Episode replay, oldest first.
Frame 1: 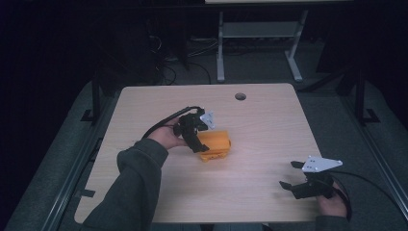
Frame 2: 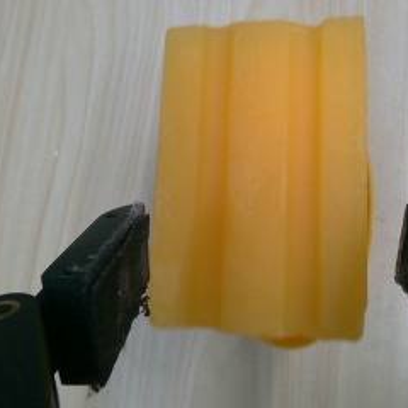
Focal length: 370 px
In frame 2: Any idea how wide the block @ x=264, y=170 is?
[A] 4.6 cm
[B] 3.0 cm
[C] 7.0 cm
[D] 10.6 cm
C
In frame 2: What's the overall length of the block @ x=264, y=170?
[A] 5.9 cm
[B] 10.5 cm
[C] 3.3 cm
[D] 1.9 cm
B
